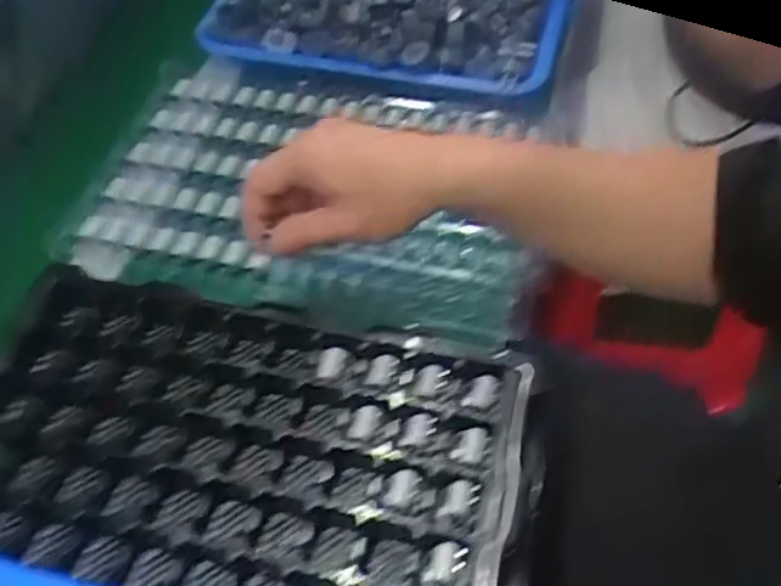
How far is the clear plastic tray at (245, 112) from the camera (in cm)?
58.5
